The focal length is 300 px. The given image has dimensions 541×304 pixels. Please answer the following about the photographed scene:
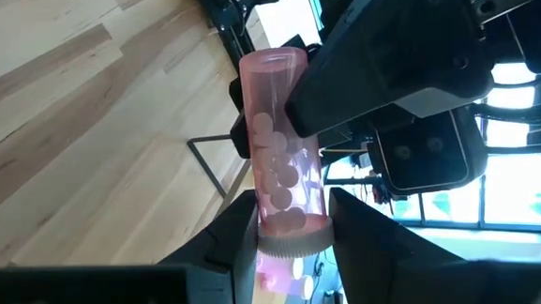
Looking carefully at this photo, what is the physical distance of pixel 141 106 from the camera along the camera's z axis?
415mm

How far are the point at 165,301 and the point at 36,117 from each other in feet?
1.156

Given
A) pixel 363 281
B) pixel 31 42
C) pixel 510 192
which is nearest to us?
pixel 363 281

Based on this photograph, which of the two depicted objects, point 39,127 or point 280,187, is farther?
point 39,127

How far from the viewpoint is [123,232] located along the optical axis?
37.9 cm

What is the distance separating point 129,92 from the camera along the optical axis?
1.311 feet

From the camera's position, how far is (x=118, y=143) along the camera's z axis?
15.02 inches

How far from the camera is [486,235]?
3972mm

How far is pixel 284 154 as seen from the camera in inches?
3.75

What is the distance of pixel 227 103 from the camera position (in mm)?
590

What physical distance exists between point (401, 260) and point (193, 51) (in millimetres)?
518

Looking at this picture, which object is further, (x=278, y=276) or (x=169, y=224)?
(x=169, y=224)

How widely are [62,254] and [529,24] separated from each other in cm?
40.5

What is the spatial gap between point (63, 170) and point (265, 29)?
22.35 inches

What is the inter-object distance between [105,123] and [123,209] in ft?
0.360

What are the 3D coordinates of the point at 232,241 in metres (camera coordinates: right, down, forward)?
(-0.008, 0.020, 0.068)

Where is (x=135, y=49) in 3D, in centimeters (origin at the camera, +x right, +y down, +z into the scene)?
(-18.5, -14.1, 41.1)

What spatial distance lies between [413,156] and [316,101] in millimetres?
73

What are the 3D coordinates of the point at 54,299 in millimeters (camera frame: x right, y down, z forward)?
(-25, 17, 35)

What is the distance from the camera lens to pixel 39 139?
303mm

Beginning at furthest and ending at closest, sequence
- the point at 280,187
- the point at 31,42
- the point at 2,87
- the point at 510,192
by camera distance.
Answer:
the point at 510,192 → the point at 31,42 → the point at 2,87 → the point at 280,187

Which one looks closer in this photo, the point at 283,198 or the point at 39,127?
the point at 283,198

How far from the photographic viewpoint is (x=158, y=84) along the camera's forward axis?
1.454 feet
